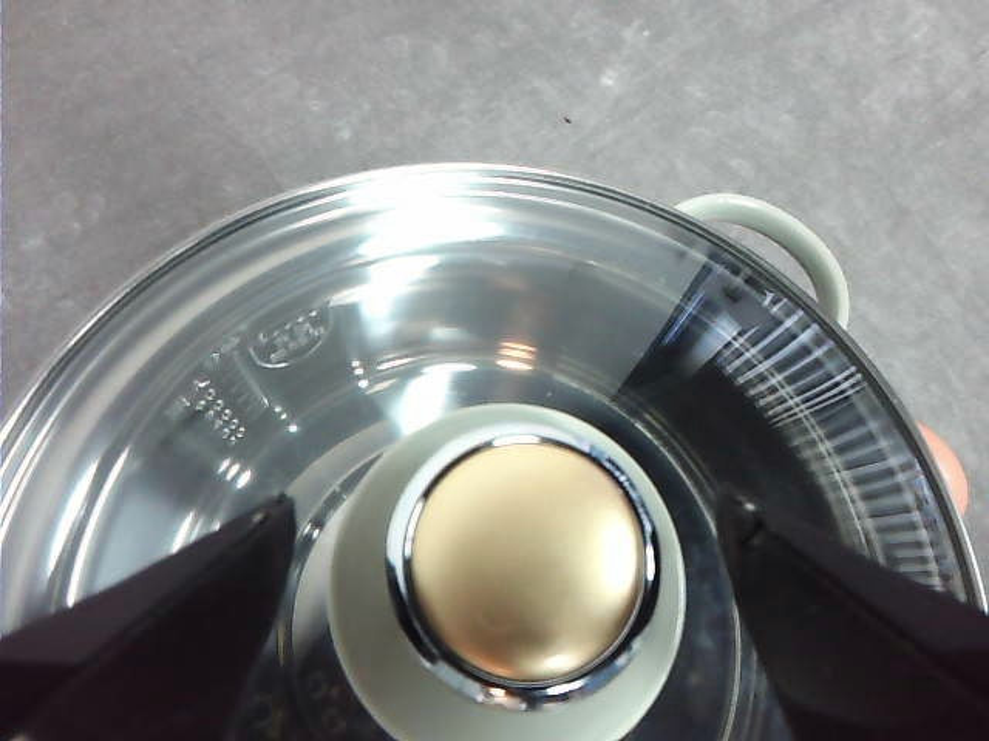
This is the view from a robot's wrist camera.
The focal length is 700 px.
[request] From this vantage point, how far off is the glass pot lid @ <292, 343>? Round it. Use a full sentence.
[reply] From the viewpoint of this photo, the glass pot lid @ <292, 343> is 21 cm away.
